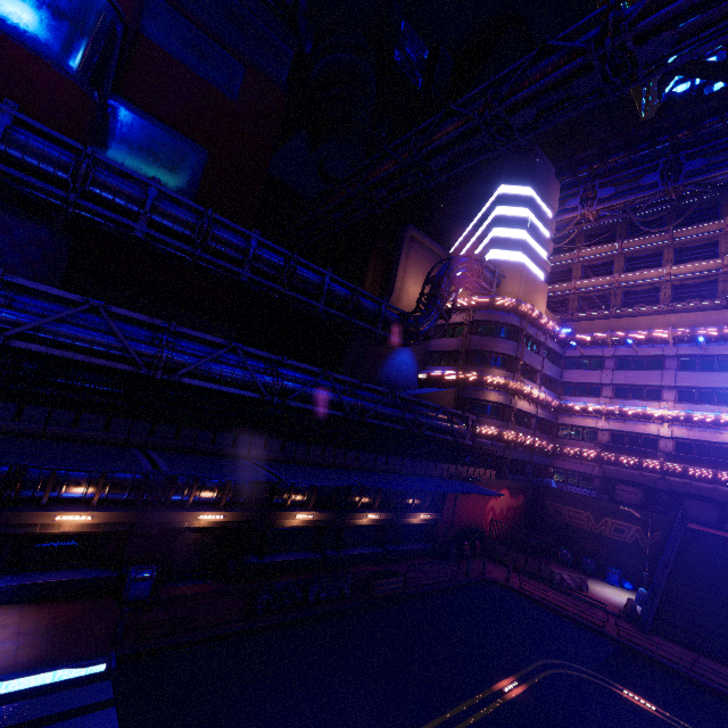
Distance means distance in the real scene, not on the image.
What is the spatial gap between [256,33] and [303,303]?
25831mm

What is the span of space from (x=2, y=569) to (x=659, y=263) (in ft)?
199

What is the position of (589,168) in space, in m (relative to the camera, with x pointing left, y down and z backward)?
(-28.59, -24.70, -46.09)

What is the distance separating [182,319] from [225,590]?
61.6ft

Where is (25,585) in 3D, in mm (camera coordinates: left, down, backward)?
(11730, 7669, -12617)

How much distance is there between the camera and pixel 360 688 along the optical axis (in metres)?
12.0

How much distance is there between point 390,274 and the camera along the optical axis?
36500 mm

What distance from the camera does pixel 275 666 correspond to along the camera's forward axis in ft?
40.3

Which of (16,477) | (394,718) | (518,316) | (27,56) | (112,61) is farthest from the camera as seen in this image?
(518,316)

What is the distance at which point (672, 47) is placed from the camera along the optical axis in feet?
44.7

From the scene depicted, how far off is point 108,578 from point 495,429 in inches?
1130

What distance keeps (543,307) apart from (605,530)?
22201 millimetres

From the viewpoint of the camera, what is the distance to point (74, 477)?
13586 mm

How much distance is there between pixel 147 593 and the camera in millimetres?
14016

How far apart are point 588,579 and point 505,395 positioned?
15.7 m

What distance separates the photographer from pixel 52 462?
986 centimetres

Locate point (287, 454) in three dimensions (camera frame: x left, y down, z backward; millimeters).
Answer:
(4005, 4716, -18984)

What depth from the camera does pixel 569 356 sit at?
41.4 meters

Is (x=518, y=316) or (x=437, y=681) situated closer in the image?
(x=437, y=681)

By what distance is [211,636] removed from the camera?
12875 millimetres

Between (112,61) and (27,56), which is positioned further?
(112,61)

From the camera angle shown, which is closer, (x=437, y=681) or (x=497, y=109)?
(x=437, y=681)

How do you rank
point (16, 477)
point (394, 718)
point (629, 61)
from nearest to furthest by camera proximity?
point (394, 718)
point (16, 477)
point (629, 61)
